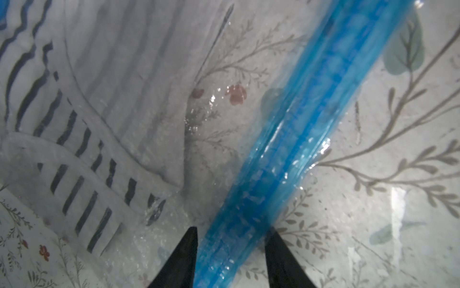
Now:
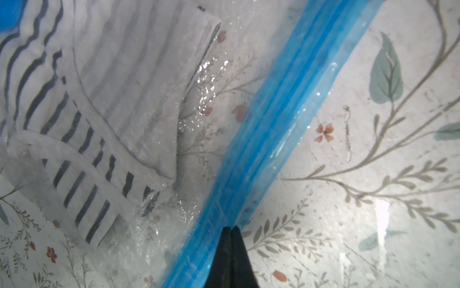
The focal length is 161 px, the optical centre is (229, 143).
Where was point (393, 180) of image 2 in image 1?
[411, 164]
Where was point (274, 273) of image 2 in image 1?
hidden
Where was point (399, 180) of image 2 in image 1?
[417, 164]
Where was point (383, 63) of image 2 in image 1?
[401, 25]
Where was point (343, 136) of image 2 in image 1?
[352, 115]
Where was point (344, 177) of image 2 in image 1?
[353, 162]
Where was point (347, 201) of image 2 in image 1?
[357, 189]
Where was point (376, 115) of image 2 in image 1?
[392, 89]
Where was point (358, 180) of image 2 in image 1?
[369, 166]
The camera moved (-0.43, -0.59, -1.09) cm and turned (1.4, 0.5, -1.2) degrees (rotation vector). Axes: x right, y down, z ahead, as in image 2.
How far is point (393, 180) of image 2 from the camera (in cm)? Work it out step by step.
In image 1: (411, 164)
Lens distortion: small
Corrected for the turn = (411, 164) rotated by (-1.4, -0.5, 1.2) degrees = (408, 172)
Parallax in x = 408 - 393 = 15 px
Pixels from centre = 408 - 229 = 179 px
Depth = (focal length × move right - pixels from centre × move ahead) / parallax = (161 × (-0.43) - 179 × (-1.09)) / 15 = (-69.23 - (-195.11)) / 15 = 125.88 / 15 = 8.4 cm
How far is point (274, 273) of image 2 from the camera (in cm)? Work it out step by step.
In image 1: hidden, so can't triangulate
Depth by eye ≈ 11.0 cm
